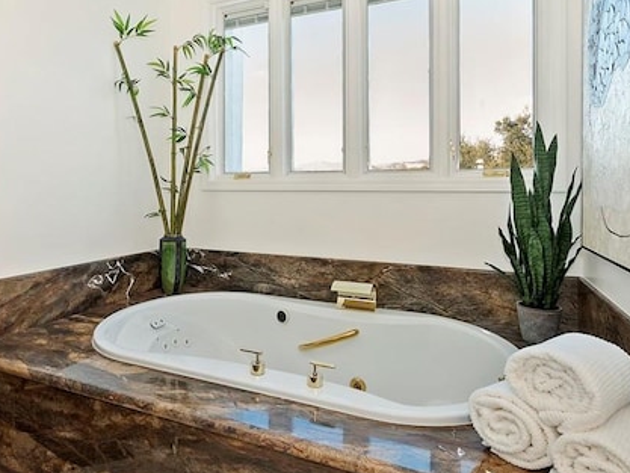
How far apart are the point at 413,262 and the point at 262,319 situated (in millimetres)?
817

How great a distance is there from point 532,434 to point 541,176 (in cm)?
106

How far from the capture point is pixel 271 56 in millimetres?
2470

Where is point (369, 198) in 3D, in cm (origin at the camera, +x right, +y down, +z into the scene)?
(27, -20, 227)

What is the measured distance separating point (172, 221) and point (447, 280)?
150 cm

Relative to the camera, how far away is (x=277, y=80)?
8.08 ft

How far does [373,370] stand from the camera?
202cm

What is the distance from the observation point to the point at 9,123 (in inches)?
67.4

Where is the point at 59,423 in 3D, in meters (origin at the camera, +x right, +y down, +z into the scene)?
(-0.83, 0.60, 1.37)

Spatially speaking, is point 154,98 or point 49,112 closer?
point 49,112

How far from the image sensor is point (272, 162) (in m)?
2.51

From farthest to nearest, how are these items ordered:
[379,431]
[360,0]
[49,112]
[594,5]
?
1. [360,0]
2. [49,112]
3. [594,5]
4. [379,431]

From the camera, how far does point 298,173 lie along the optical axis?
8.16ft

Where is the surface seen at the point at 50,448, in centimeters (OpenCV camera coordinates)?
(-86, 69, 139)

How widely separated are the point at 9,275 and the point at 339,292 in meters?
1.46

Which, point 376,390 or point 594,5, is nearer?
point 594,5

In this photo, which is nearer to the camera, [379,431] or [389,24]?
[379,431]

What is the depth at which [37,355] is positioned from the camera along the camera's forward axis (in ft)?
4.98

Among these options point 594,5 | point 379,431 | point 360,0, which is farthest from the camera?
point 360,0

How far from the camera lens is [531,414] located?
0.98 meters

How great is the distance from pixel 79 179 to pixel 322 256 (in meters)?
1.31

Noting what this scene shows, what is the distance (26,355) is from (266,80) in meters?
1.87

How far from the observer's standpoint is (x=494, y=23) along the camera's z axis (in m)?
2.10
